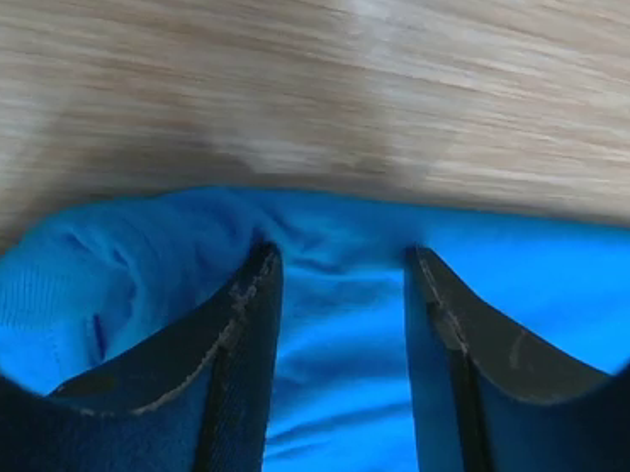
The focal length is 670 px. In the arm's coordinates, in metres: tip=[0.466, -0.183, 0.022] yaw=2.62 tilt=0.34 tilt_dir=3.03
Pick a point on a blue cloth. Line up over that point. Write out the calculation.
Blue cloth: pixel (99, 275)
Spot straight below the gripper: (341, 249)
Error right in the image ≈ -0.051 m
Error up in the image ≈ 0.012 m, after correcting for the viewing angle (in raw pixels, the point is below the landing spot)
Image right, in the arm's axes = (cos(yaw), sin(yaw)) = (cos(2.62), sin(2.62)) = (-0.867, 0.498)
Image up, in the arm's axes = (-sin(yaw), cos(yaw)) = (-0.498, -0.867)
Move = error right · image right + error up · image up = -0.051 · (-0.867, 0.498) + 0.012 · (-0.498, -0.867) = (0.038, -0.036) m
Goal = tip + move = (0.466, -0.183) + (0.038, -0.036) = (0.504, -0.219) m
Distance to move = √(0.038² + (-0.036)²) = 0.052 m
Lined up before the move (within 0.02 m)? 0.052 ≥ 0.02, so no
